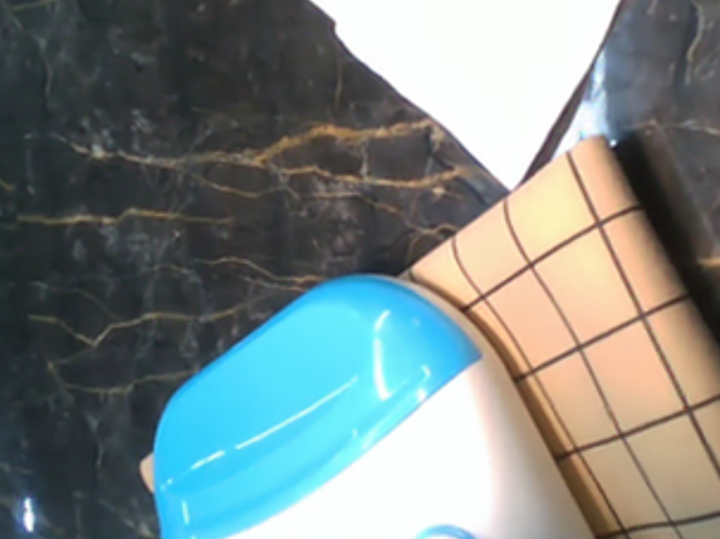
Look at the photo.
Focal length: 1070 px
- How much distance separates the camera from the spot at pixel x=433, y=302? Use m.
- about 0.283 meters
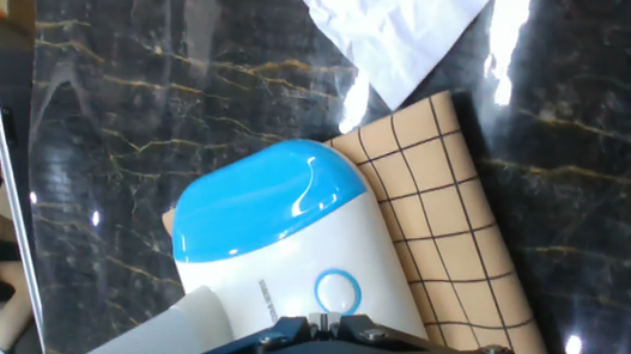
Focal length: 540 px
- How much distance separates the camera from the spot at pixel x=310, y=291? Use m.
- about 0.290 meters
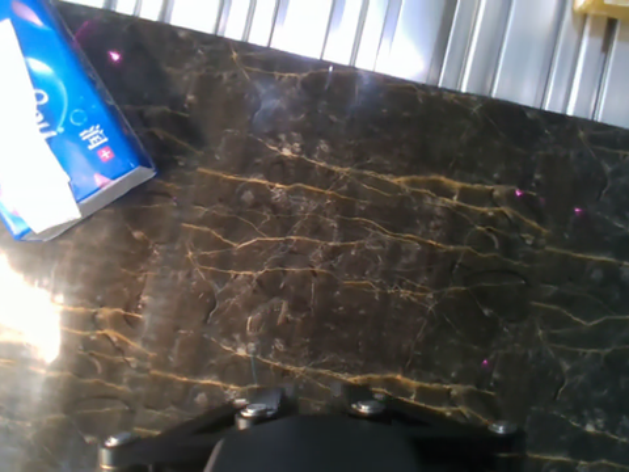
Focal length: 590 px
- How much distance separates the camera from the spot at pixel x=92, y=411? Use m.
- about 0.419 meters
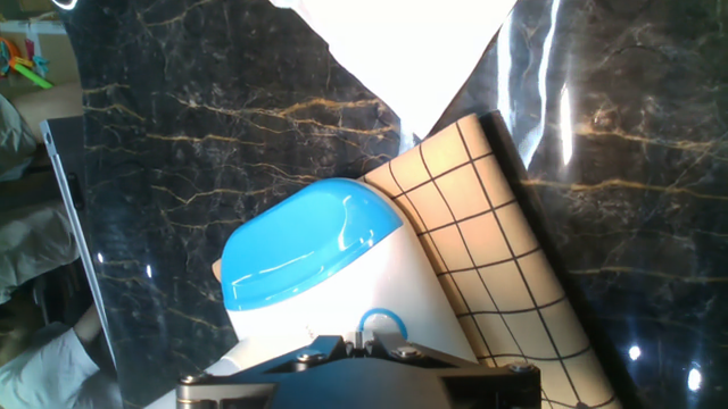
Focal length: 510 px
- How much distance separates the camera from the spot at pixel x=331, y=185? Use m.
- about 0.273 meters
